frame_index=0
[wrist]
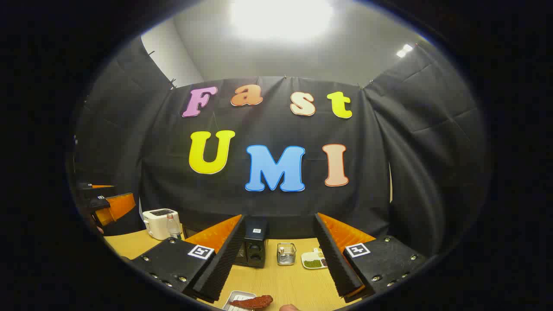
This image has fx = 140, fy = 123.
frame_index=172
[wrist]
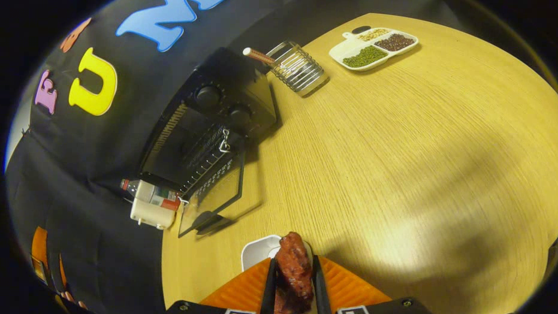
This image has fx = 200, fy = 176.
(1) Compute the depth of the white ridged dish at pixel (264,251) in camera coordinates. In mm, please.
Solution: 201 mm
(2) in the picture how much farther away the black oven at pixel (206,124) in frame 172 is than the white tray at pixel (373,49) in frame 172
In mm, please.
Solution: 220 mm
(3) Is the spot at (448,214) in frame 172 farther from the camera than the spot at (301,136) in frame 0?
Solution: no
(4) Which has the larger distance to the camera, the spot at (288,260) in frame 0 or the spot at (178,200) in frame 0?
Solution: the spot at (178,200) in frame 0
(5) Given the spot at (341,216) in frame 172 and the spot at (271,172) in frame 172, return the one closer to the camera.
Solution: the spot at (341,216) in frame 172
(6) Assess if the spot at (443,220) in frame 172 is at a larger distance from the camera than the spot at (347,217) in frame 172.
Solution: no
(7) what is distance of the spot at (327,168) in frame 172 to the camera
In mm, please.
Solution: 222 mm
